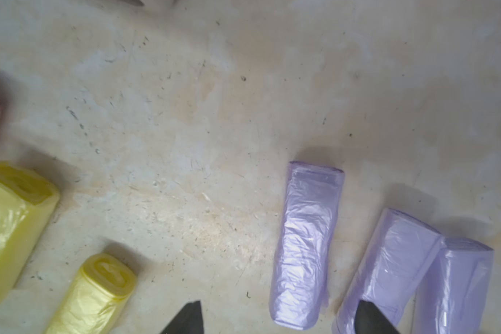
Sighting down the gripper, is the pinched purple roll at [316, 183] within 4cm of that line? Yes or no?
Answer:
Yes.
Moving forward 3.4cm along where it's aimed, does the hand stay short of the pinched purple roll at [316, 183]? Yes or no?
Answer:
Yes.
